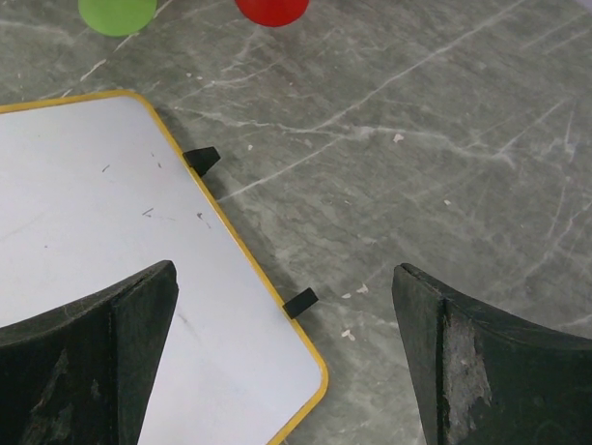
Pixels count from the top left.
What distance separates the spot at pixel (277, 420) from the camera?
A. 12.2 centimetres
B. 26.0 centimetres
B
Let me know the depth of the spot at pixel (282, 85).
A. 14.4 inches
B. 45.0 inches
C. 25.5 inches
A
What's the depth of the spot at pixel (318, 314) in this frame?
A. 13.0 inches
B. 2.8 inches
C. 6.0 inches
A
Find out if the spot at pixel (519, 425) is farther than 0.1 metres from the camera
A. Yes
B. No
B
